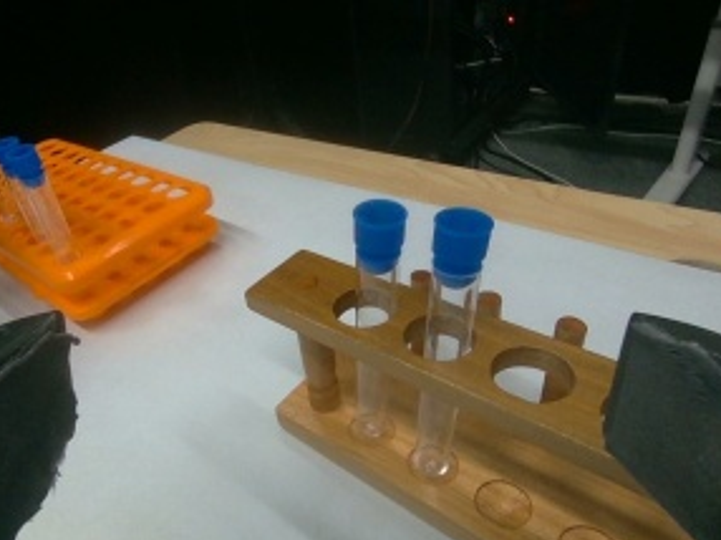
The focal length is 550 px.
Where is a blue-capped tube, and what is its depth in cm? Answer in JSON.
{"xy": [462, 223], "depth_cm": 15.4}
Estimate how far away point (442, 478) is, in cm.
21.4
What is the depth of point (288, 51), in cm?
154.4
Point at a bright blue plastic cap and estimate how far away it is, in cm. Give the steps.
Pixel: (381, 215)
Edge pixels: (380, 200), (380, 271)
Apparent size = 271 − 200 = 71 px
True size ≈ 2.2 cm
Depth = focal length × true size ÷ apparent size = 550 × 2.2 ÷ 71 = 17.0 cm
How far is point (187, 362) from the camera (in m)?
0.32
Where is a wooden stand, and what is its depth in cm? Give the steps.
Pixel: (543, 505)
Edge pixels: (444, 532), (579, 322)
Apparent size = √((579 − 444)² + (532 − 322)²) = 250 px
True size ≈ 9.2 cm
Depth = focal length × true size ÷ apparent size = 550 × 9.2 ÷ 250 = 20.2 cm
